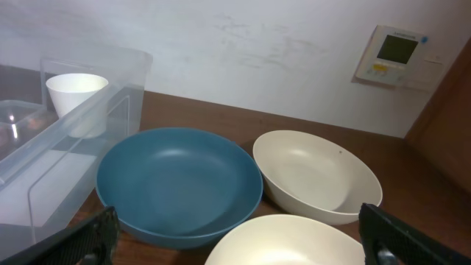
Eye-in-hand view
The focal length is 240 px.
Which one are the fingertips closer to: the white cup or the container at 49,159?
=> container
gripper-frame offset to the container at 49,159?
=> left 14.8 cm, down 2.8 cm, forward 9.0 cm
